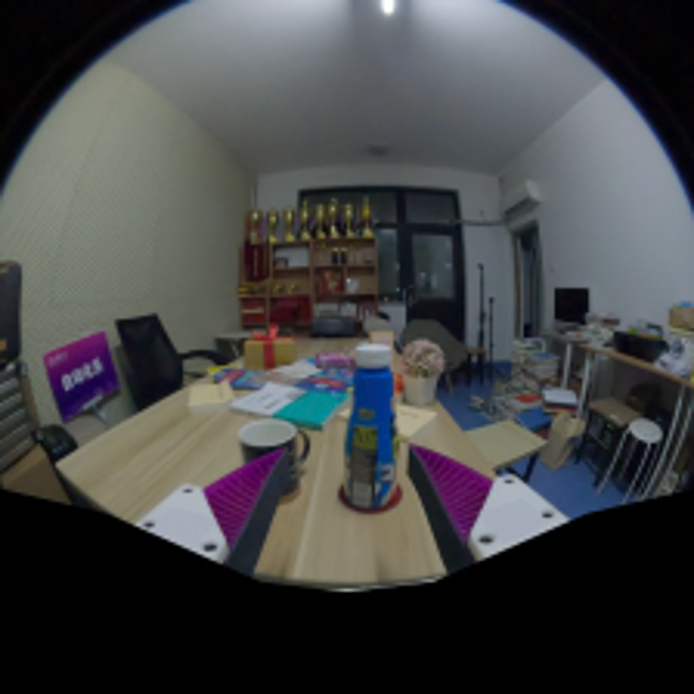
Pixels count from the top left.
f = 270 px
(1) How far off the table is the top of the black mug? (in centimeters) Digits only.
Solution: 10.1
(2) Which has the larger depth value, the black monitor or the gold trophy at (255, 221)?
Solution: gold trophy
